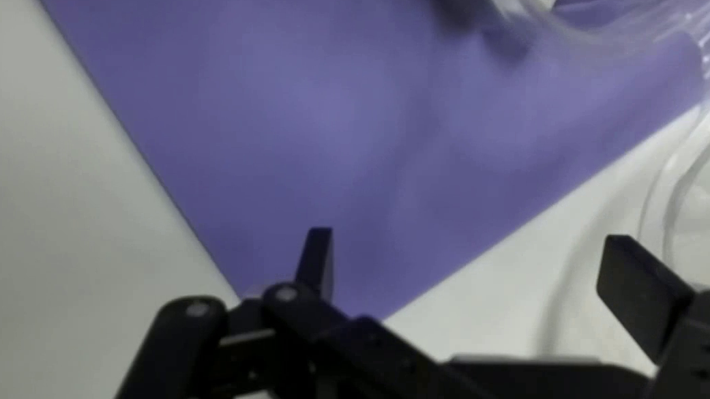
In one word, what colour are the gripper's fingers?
Black
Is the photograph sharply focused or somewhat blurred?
The photograph is somewhat blurred.
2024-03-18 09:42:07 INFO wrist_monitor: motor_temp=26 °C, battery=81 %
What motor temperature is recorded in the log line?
The recorded motor temperature is 26 °C.
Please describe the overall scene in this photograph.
A flat purple sheet lies on a pale surface, with one of its corners pointing towards the bottom of the view. Dark gripper parts extend in from the lower edge, and clear, transparent material is visible towards the upper right.
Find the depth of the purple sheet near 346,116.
around 0.174 m
